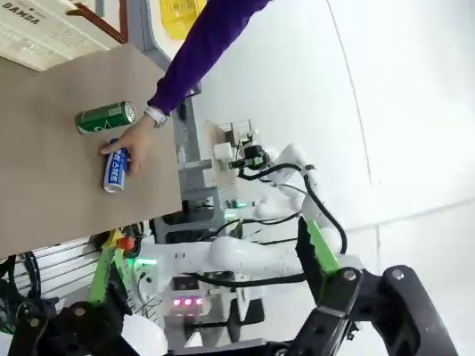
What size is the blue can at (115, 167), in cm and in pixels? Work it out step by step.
Physical size ≈ 10.6 cm
Edges: (113, 192), (118, 150)
Size in pixels = sqrt((118 - 113)^2 + (192 - 150)^2) = 42 px
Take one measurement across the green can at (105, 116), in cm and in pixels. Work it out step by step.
Physical size ≈ 4.7 cm
Edges: (103, 107), (108, 128)
Size in pixels = sqrt((108 - 103)^2 + (128 - 107)^2) = 22 px
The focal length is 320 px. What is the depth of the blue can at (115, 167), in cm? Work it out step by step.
Distance from the camera = focal length * physical size / size in pixels = 320 * 10.6 / 42 = 80.8 cm
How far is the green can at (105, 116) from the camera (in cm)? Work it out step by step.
Distance from the camera = focal length * physical size / size in pixels = 320 * 4.7 / 22 = 68.4 cm
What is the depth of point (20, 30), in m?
0.432
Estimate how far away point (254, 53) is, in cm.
426.3
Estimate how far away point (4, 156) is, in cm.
48.0
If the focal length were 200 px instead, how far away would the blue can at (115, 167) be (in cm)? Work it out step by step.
Distance from the camera = focal length * physical size / size in pixels = 200 * 10.6 / 42 = 50.5 cm
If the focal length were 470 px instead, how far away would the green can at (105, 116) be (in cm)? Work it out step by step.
Distance from the camera = focal length * physical size / size in pixels = 470 * 4.7 / 22 = 100.4 cm
